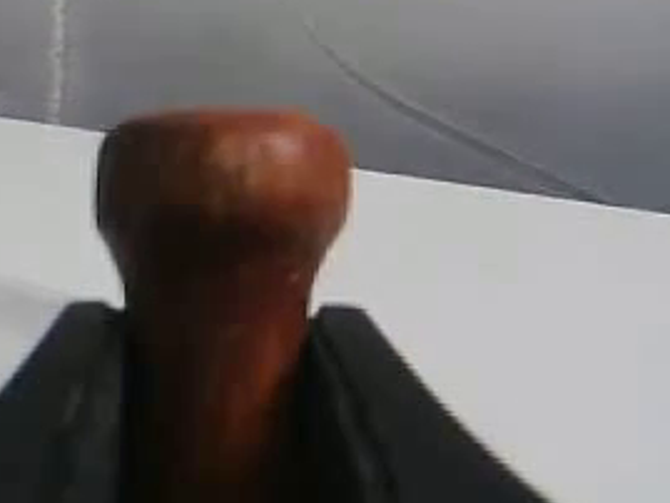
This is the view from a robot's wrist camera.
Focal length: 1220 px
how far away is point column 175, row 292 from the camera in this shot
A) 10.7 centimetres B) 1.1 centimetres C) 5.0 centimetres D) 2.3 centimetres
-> A
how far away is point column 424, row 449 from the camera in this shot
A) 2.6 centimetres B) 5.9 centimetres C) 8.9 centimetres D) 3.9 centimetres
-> C
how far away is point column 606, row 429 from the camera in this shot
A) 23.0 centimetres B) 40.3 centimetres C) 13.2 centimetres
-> B
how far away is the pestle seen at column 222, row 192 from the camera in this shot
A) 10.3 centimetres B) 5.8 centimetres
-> A
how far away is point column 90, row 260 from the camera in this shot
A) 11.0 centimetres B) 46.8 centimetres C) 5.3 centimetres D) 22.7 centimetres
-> B
